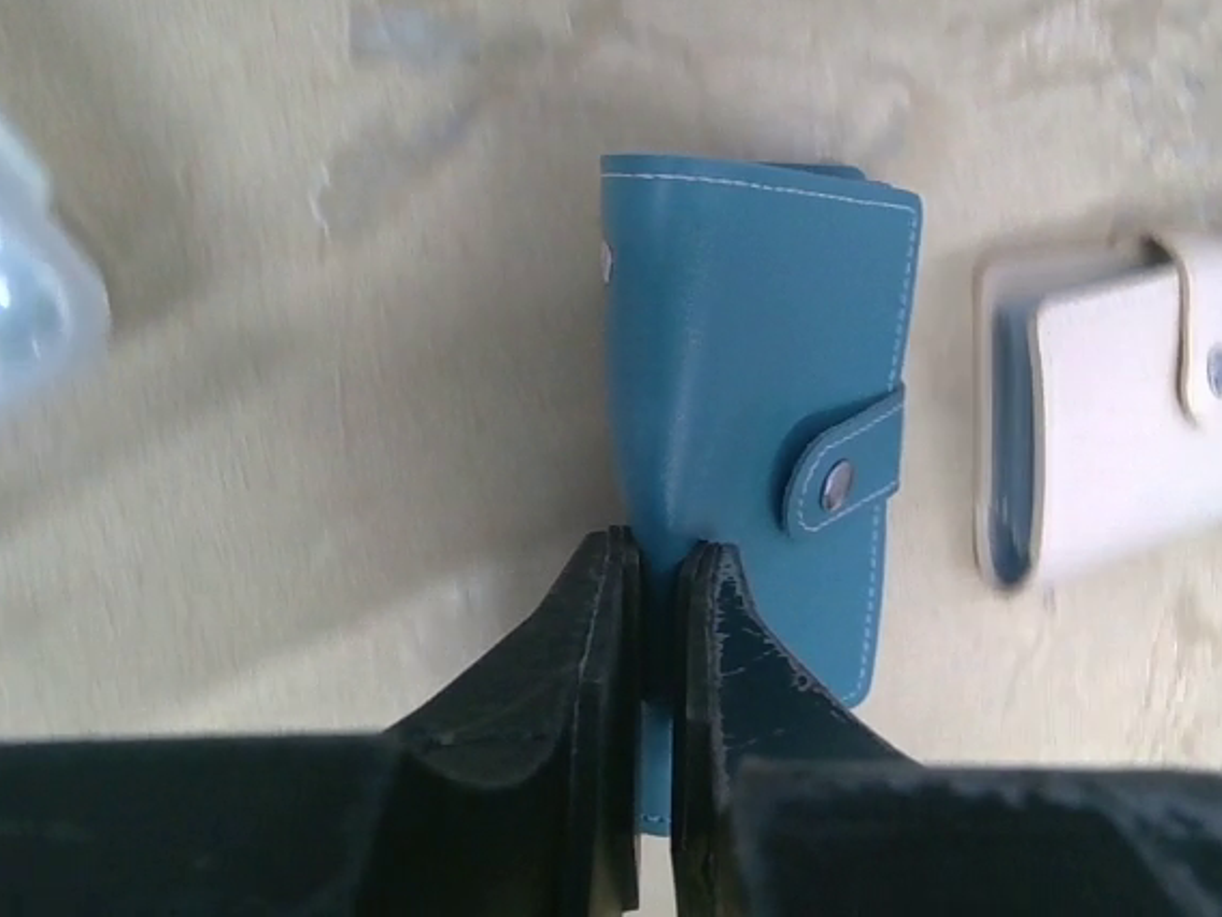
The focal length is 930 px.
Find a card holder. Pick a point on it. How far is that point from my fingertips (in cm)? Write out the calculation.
Where the fingertips would meet: at (669, 558), depth ~ 14.8 cm
Card holder: at (1156, 345), depth ~ 20.8 cm
Forward = object depth - fingertip depth = 20.8 - 14.8 = 6.0 cm
Right of the fingertips ~ 10.7 cm
Down from the fingertips ~ -3.8 cm
Straight-line distance = sqrt(forward**2 + right**2 + down**2) = sqrt(6.0**2 + 10.7**2 + (-3.8)**2) = 12.8 cm
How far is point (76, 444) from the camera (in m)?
0.14
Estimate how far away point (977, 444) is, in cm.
22.2
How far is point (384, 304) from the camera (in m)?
0.15
